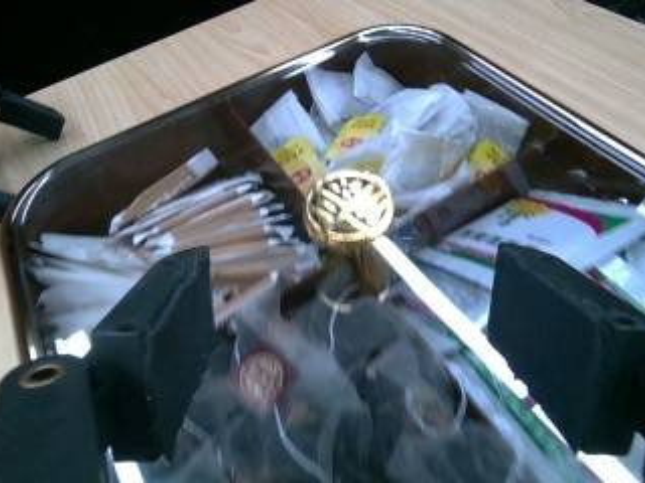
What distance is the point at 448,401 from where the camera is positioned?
0.141 m

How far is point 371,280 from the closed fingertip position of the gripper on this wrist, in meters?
0.062

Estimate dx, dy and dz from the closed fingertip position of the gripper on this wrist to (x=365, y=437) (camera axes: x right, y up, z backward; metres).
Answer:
(0.006, -0.054, -0.023)

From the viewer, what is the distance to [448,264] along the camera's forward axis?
192 millimetres

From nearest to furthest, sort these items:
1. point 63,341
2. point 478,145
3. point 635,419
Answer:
point 635,419
point 63,341
point 478,145

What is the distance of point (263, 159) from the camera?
0.230m

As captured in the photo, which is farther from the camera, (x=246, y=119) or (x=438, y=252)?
(x=246, y=119)

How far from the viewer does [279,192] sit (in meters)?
0.220

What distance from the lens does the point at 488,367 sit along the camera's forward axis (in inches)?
6.10

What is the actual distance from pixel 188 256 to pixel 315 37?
0.342 meters

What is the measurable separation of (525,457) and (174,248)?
0.161 meters

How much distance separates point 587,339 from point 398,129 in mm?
162

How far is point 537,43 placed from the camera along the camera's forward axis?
348 millimetres

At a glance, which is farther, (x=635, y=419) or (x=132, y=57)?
(x=132, y=57)

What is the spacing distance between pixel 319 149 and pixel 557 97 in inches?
7.37

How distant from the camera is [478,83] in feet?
0.783

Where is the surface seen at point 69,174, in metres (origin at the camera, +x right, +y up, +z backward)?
(-0.129, 0.035, -0.221)

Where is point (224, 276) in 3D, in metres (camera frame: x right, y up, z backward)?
(-0.040, -0.015, -0.180)

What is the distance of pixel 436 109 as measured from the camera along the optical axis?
0.752 ft

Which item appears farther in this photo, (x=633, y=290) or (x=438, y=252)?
(x=438, y=252)

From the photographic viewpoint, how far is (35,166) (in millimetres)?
314

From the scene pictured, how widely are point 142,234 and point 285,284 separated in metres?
0.087

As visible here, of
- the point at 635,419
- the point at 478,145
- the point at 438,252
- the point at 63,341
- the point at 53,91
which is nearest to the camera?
the point at 635,419

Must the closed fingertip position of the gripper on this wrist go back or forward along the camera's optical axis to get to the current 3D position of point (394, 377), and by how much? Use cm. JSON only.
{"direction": "forward", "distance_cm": 3.3}

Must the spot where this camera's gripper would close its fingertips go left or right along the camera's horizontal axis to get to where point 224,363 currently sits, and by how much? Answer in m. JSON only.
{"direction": "left", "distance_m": 0.042}

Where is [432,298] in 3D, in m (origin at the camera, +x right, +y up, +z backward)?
(0.043, -0.023, -0.174)

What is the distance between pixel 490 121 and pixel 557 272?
167mm
